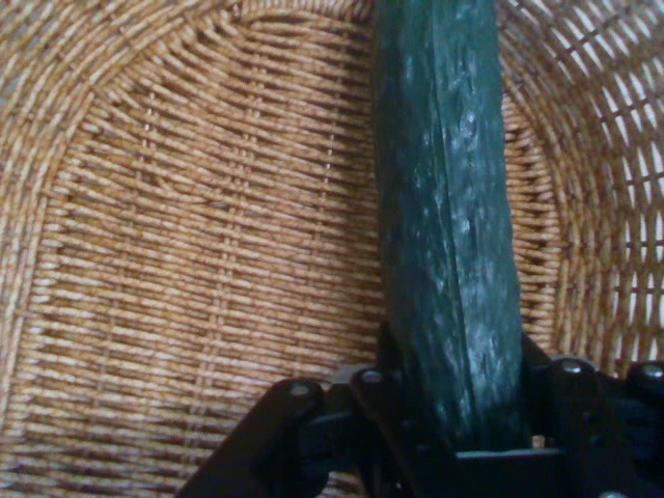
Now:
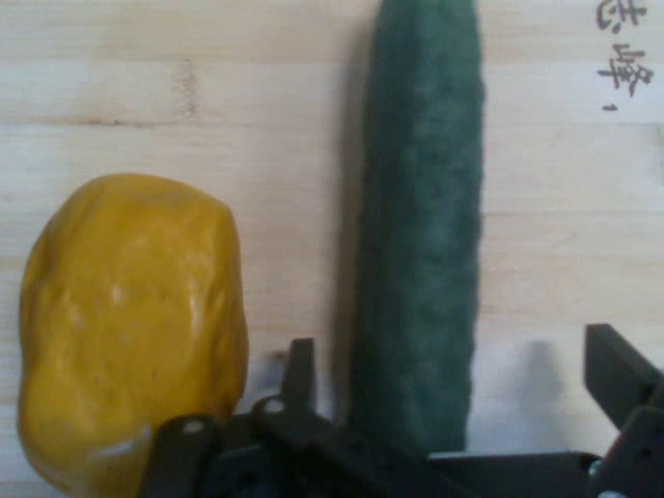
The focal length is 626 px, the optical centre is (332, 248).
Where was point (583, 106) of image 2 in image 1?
out of view
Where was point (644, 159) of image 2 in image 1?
out of view
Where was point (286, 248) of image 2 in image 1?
out of view
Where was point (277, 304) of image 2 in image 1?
out of view
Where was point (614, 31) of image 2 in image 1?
out of view
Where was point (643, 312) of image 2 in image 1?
out of view
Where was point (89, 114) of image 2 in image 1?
out of view
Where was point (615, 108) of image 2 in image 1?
out of view
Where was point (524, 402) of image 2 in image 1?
out of view
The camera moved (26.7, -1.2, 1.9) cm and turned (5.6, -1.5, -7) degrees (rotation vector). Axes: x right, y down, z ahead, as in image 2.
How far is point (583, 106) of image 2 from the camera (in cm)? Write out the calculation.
Match in image 1: out of view, so can't triangulate
Depth ≈ 22.5 cm
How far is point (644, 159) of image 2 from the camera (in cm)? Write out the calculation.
Match in image 1: out of view, so can't triangulate
Depth ≈ 22.3 cm
